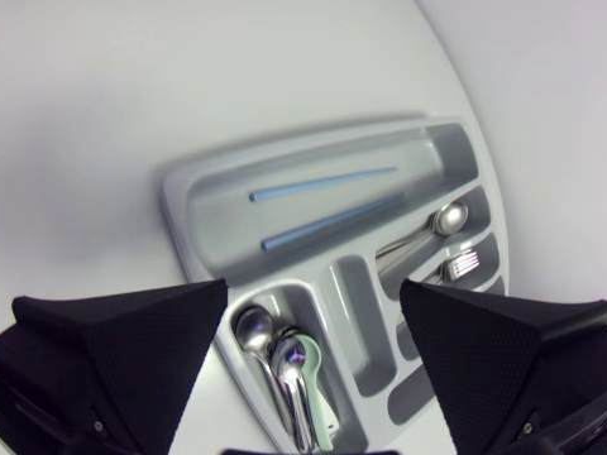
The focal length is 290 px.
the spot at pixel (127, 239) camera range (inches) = 7
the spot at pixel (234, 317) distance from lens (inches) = 7
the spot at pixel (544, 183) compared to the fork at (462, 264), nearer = fork at (462, 264)
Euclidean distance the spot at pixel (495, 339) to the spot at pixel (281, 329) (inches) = 7
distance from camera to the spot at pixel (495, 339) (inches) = 2
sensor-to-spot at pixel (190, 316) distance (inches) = 3
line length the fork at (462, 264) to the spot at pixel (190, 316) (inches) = 14
